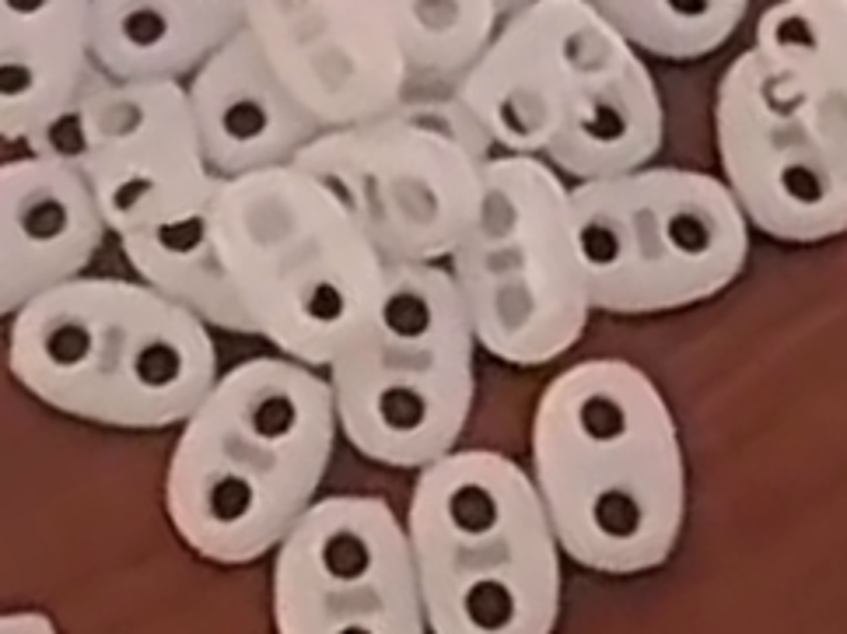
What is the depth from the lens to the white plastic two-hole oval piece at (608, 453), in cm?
27.8
